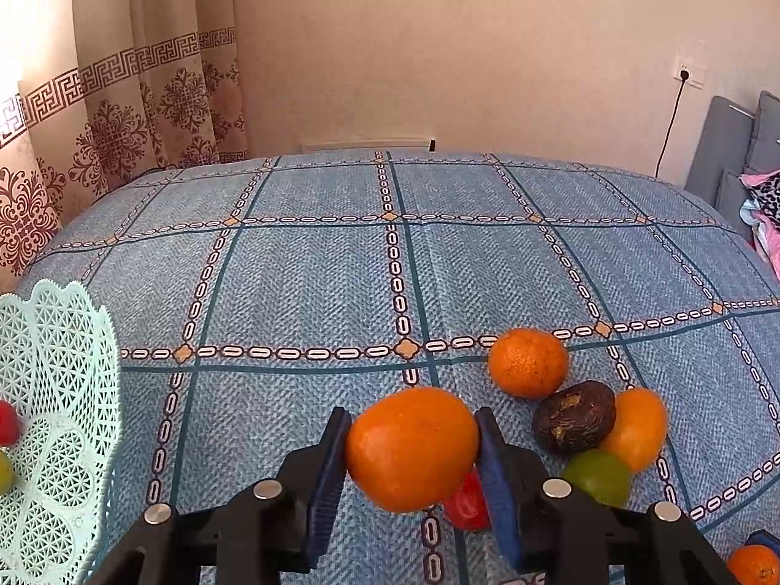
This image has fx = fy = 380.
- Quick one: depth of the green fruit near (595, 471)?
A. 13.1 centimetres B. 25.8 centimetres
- A.
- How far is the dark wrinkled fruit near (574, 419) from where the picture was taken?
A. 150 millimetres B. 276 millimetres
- A.
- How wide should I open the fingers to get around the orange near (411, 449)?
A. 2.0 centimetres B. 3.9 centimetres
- B.
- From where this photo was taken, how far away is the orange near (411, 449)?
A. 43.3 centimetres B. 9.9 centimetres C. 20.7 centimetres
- B.
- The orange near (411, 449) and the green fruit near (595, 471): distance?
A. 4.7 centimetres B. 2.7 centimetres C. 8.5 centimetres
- C.
